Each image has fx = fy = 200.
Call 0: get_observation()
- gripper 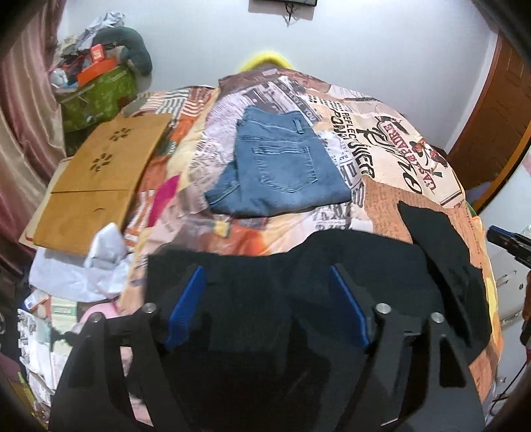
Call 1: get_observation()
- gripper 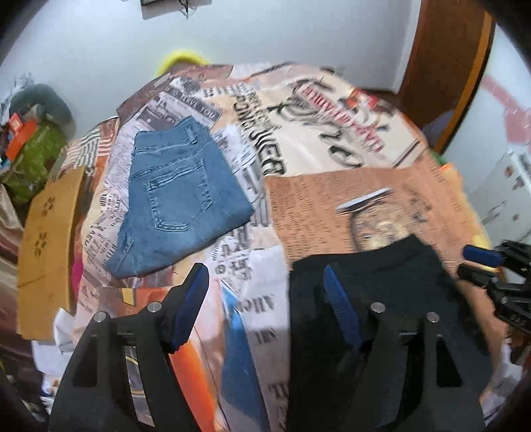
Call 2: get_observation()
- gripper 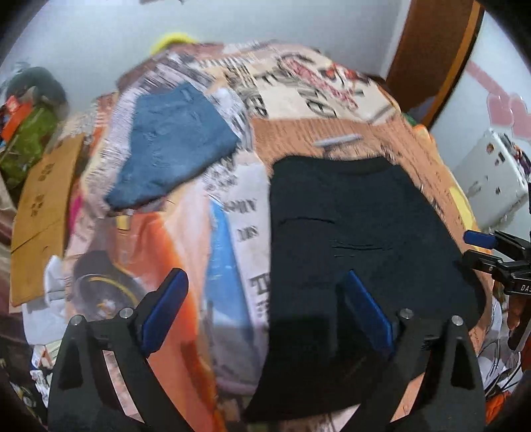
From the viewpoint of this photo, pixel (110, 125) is thirty-nine centimetres away.
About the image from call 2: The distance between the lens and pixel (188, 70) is forty-four centimetres.
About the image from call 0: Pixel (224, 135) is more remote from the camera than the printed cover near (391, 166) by eight centimetres.
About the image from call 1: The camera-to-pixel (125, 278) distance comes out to twenty-five centimetres.
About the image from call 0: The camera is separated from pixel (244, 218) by thirty-four centimetres.
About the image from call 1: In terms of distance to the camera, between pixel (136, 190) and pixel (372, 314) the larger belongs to pixel (136, 190).
